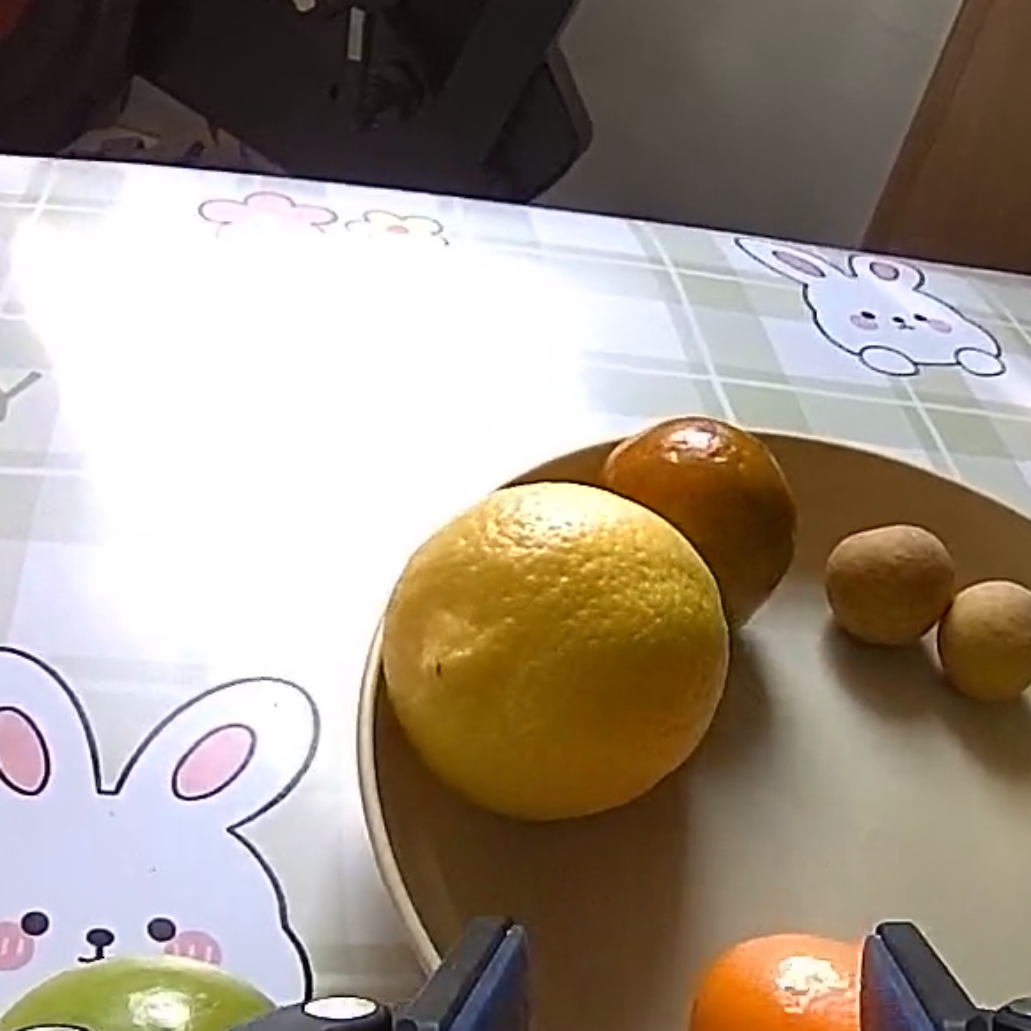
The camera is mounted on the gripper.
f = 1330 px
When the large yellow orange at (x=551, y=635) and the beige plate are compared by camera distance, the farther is the beige plate.
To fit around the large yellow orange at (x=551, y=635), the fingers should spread 5.6 cm.
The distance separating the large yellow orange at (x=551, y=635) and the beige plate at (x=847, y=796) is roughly 8.9 cm.
